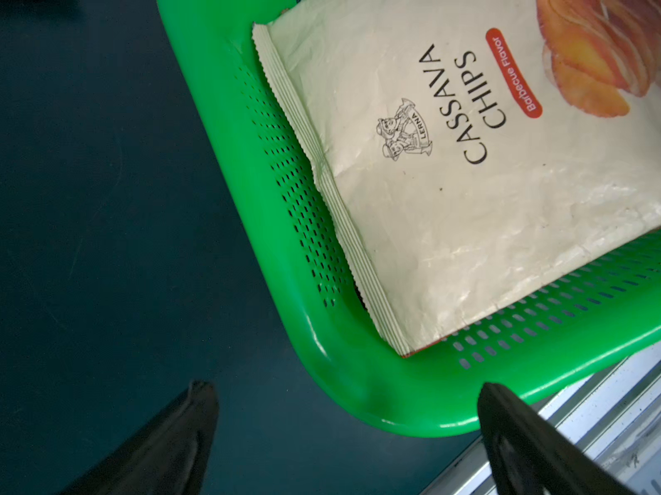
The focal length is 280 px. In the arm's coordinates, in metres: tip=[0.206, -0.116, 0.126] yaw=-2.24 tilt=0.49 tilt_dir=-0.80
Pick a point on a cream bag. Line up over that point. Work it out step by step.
Cream bag: pixel (428, 207)
Spot straight below the gripper: (345, 370)
Error right in the image ≈ 0.043 m
Error up in the image ≈ 0.068 m
Image right, in the arm's axes = (cos(yaw), sin(yaw)) = (cos(-2.24), sin(-2.24)) = (-0.620, -0.784)
Image up, in the arm's axes = (-sin(yaw), cos(yaw)) = (0.784, -0.620)
Move = error right × image right + error up × image up = 0.043 × (-0.620, -0.784) + 0.068 × (0.784, -0.620) = (0.027, -0.076) m
Target = tip + move = (0.206, -0.116) + (0.027, -0.076) = (0.233, -0.192) m
Distance to move = √(0.027² + (-0.076)²) = 0.081 m
Lined up already (within 0.02 m)? 0.081 ≥ 0.02, so no
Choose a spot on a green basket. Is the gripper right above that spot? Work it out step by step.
Green basket: pixel (342, 401)
Spot straight below the gripper: (345, 370)
Error right in the image ≈ -0.002 m
Error up in the image ≈ -0.012 m
Image right, in the arm's axes = (cos(yaw), sin(yaw)) = (cos(-2.24), sin(-2.24)) = (-0.620, -0.784)
Image up, in the arm's axes = (-sin(yaw), cos(yaw)) = (0.784, -0.620)
Move = error right × image right + error up × image up = -0.002 × (-0.620, -0.784) + (-0.012) × (0.784, -0.620) = (-0.008, 0.009) m
Target = tip + move = (0.206, -0.116) + (-0.008, 0.009) = (0.198, -0.107) m
Distance to move = √((-0.008)² + 0.009²) = 0.012 m
Lined up (within 0.02 m)? 0.012 < 0.02, so yes
